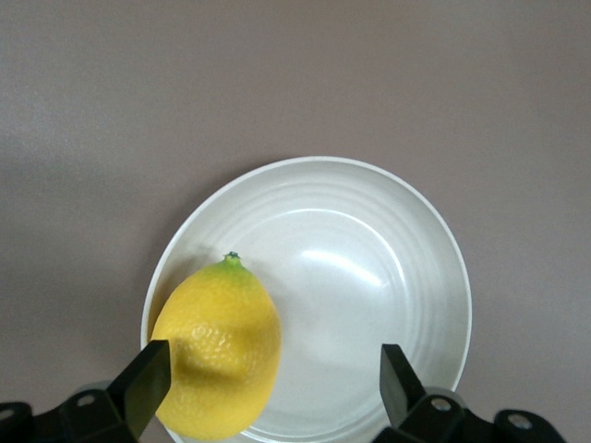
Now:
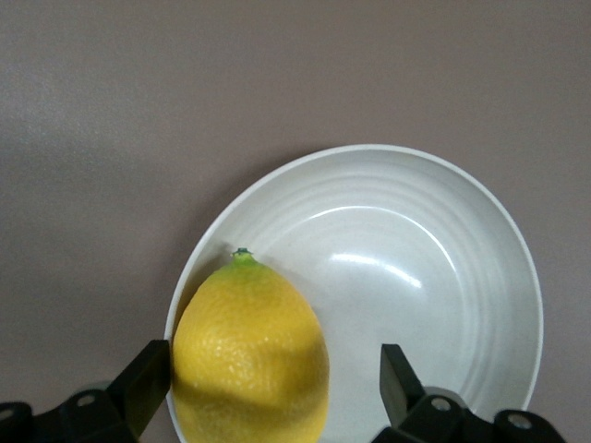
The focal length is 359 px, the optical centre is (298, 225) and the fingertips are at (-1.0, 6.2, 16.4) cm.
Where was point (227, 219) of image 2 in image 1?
[196, 220]
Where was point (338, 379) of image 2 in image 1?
[297, 361]
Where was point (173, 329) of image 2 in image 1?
[150, 316]
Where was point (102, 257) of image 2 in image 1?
[87, 254]
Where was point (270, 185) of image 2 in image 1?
[233, 190]
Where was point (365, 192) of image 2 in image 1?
[316, 197]
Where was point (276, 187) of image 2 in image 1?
[239, 193]
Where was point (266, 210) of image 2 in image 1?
[229, 213]
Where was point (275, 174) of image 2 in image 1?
[236, 182]
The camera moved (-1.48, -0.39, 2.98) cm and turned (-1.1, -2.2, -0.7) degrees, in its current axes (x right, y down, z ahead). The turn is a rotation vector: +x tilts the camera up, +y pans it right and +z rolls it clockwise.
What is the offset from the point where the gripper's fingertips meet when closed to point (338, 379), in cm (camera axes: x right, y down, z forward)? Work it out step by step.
Same point in image 1: (297, 361)
Lens distortion: small
Without the rotation = (297, 361) rotated by (1.1, 2.2, 0.7) degrees = (309, 353)
Parallax in x = 309 - 338 = -29 px
Pixels from centre = 309 - 298 = 11 px
Depth = (focal length * move right - pixels from centre * move ahead) / parallax = (359 * (-1.48) - 11 * 2.98) / (-29) = (-531.32 - 32.78) / (-29) = -564.1 / (-29) = 19.5 cm
Right of the camera = (x - centre x) * depth / focal length = (338 - 298) * 19.5 / 359 = 2.2 cm
Down from the camera = (y - centre y) * depth / focal length = (379 - 225) * 19.5 / 359 = 8.4 cm
Offset = (right, down, depth) - fingertips = (2.2, 8.4, 19.5) - (-1.0, 6.2, 16.4) = (3.2, 2.2, 3.1) cm
Between the fingers? no
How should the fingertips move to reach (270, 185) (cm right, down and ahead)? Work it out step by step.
Same point in image 1: (233, 190)
Lens distortion: small
Without the rotation = (233, 190) rotated by (1.1, 2.2, 0.7) degrees = (247, 183)
Parallax in x = 247 - 270 = -23 px
Pixels from centre = 247 - 298 = -51 px
Depth = (focal length * move right - pixels from centre * move ahead) / parallax = (359 * (-1.48) - (-51) * 2.98) / (-23) = (-531.32 - (-151.98)) / (-23) = -379.34 / (-23) = 16.5 cm
Right of the camera = (x - centre x) * depth / focal length = (270 - 298) * 16.5 / 359 = -1.3 cm
Down from the camera = (y - centre y) * depth / focal length = (185 - 225) * 16.5 / 359 = -1.8 cm
Offset = (right, down, depth) - fingertips = (-1.3, -1.8, 16.5) - (-1.0, 6.2, 16.4) = (-0.3, -8.0, 0.1) cm
Between the fingers? no
